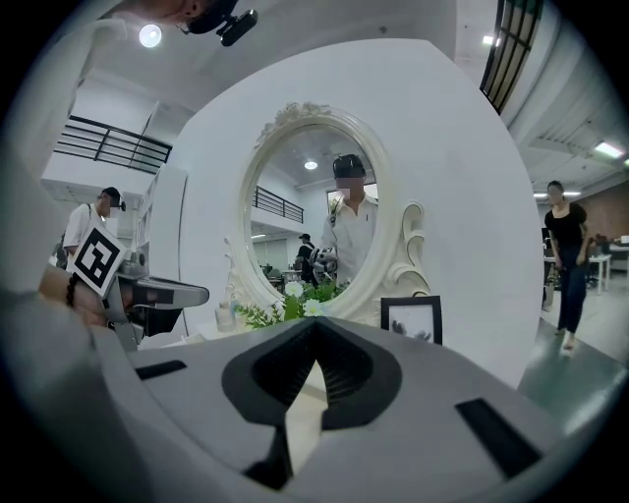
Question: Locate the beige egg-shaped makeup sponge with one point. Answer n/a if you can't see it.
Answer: n/a

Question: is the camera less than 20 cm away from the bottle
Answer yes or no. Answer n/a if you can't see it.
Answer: No.

